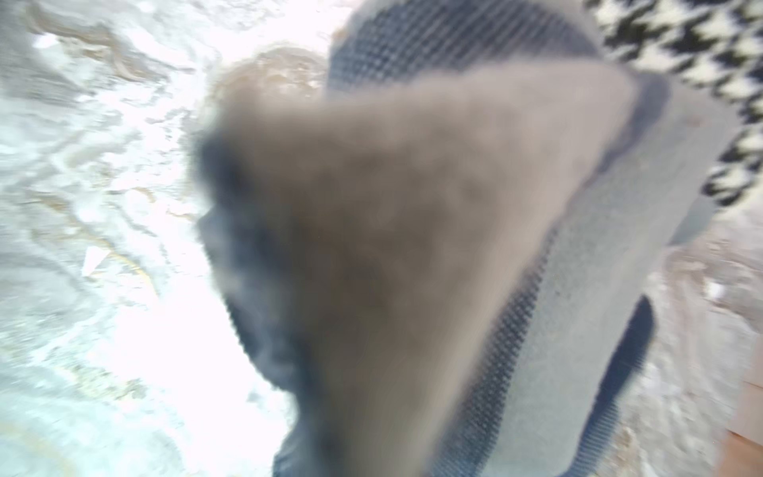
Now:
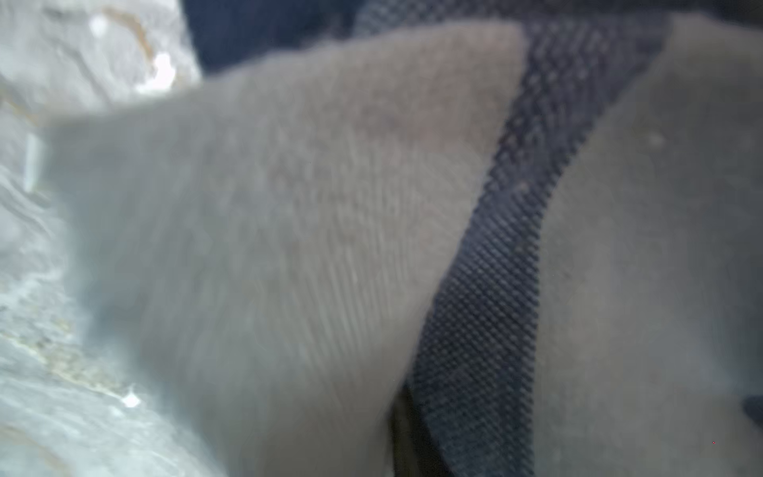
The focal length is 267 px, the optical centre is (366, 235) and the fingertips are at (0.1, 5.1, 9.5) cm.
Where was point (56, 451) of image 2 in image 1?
[69, 459]
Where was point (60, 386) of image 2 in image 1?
[82, 400]
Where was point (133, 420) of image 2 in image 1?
[129, 422]
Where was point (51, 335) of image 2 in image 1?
[82, 362]
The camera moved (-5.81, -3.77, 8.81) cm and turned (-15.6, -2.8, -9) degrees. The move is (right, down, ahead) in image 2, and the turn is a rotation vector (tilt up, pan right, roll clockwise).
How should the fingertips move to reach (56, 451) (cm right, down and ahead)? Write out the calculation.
Match in image 1: (69, 459)
Lens distortion: small
Without the rotation = (69, 459) rotated by (15.6, 2.8, 9) degrees = (114, 313)
Shift in y = 313 - 451 = -138 px
Pixels from centre = 313 - 235 = 78 px
Depth = (focal length × move down - pixels from centre × move ahead) / shift = (267 × (-3.77) - 78 × 8.81) / (-138) = (-1006.59 - 687.18) / (-138) = -1693.77 / (-138) = 12.3 cm
Right of the camera ≈ -14.3 cm
Down from the camera ≈ 9.3 cm
From the fingertips = (right, down, depth) - fingertips = (-14.3, 9.3, 12.3) - (0.1, 5.1, 9.5) = (-14.4, 4.2, 2.8) cm
Between the fingers? no
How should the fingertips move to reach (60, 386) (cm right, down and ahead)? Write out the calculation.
Match in image 1: (82, 400)
Lens distortion: small
Without the rotation = (82, 400) rotated by (15.6, 2.8, 9) degrees = (119, 270)
Shift in y = 270 - 386 = -116 px
Pixels from centre = 270 - 235 = 35 px
Depth = (focal length × move down - pixels from centre × move ahead) / shift = (267 × (-3.77) - 35 × 8.81) / (-116) = (-1006.59 - 308.35) / (-116) = -1314.94 / (-116) = 11.3 cm
Right of the camera ≈ -13.0 cm
Down from the camera ≈ 6.0 cm
From the fingertips = (right, down, depth) - fingertips = (-13.0, 6.0, 11.3) - (0.1, 5.1, 9.5) = (-13.1, 0.9, 1.8) cm
Between the fingers? no
